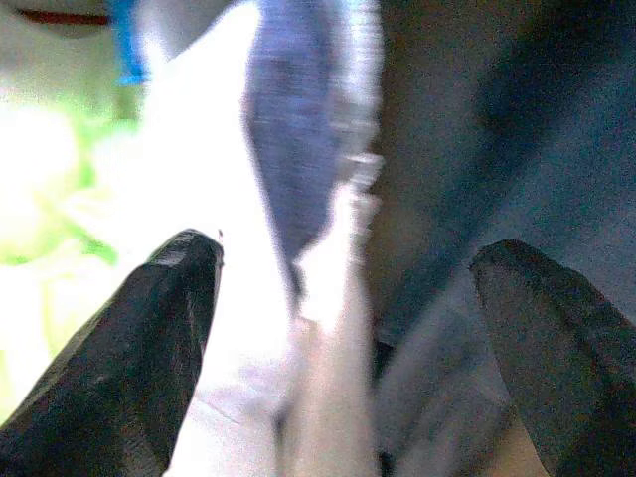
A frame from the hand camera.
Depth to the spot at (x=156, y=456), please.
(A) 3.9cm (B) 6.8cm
B
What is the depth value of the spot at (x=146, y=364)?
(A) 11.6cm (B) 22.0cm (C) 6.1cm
C
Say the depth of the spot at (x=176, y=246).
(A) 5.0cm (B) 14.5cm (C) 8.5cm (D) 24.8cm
C
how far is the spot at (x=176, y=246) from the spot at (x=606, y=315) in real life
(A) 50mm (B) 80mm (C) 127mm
B
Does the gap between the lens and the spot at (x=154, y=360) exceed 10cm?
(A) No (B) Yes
A
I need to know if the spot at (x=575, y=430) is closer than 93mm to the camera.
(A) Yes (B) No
A
